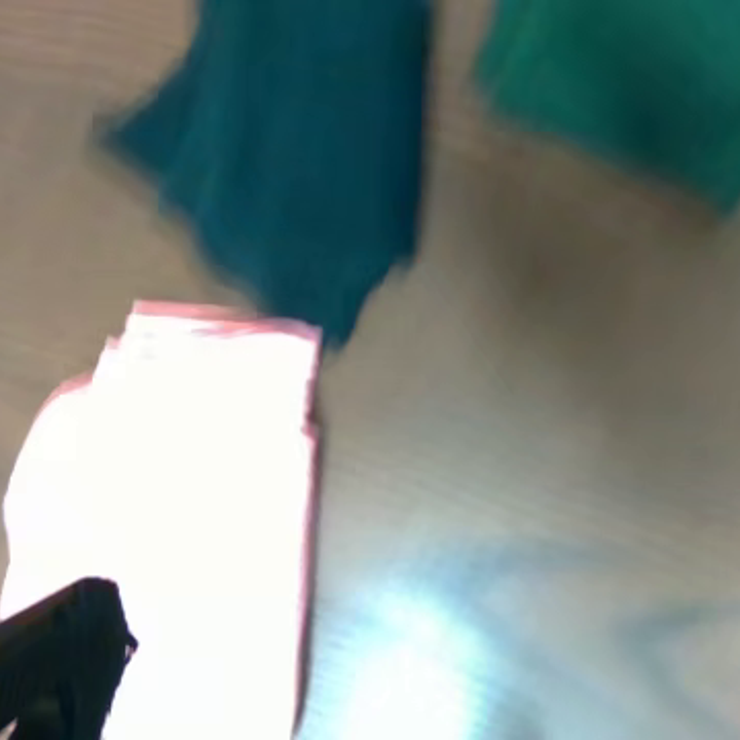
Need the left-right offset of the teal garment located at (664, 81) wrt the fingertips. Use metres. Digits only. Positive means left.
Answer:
-0.114
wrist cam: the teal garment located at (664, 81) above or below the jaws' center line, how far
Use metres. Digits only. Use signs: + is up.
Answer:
0.057
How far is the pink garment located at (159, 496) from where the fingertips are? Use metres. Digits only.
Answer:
0.280
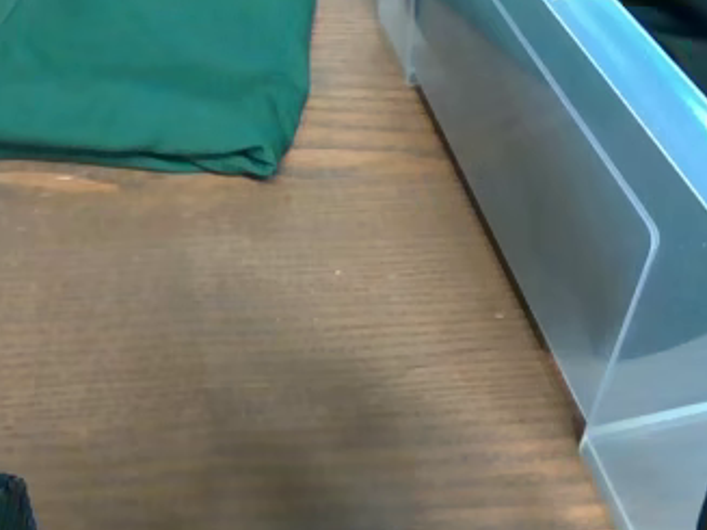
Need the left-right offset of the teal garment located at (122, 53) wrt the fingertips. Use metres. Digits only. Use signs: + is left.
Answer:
0.103
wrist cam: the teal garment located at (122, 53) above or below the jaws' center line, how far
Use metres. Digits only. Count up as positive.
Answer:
0.017
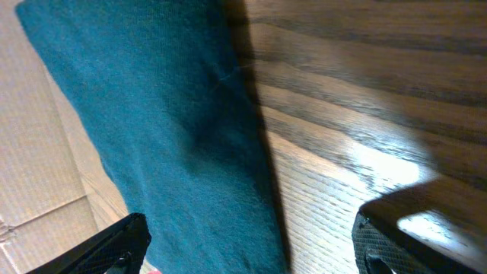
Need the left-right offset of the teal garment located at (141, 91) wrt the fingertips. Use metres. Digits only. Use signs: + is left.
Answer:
0.045
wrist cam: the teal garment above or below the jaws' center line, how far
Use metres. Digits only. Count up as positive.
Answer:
0.043
